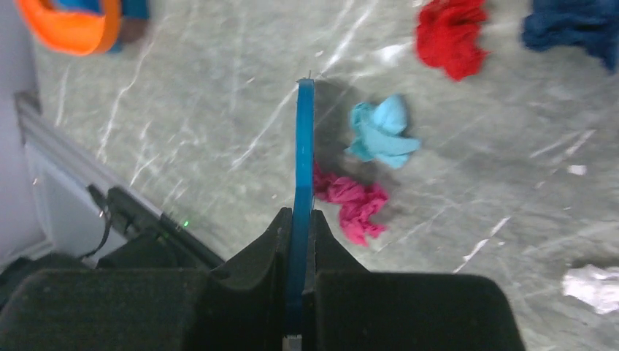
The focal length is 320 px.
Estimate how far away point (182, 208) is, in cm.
35.0
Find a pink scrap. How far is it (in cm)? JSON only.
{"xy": [355, 208], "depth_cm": 22.3}
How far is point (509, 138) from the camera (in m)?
0.179
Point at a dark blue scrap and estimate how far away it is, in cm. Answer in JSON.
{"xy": [577, 29], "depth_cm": 13.9}
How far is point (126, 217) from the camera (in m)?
0.393
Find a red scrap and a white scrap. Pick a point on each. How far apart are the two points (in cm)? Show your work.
Red scrap: pixel (452, 36), depth ≈ 14.9 cm
White scrap: pixel (591, 285), depth ≈ 18.2 cm
Offset in the image plane ≈ 16.0 cm
Depth offset = 18.2 - 14.9 = 3.3 cm
Distance = sqrt(offset in the image plane^2 + depth offset^2) = sqrt(16.0^2 + 3.3^2) = 16.3 cm
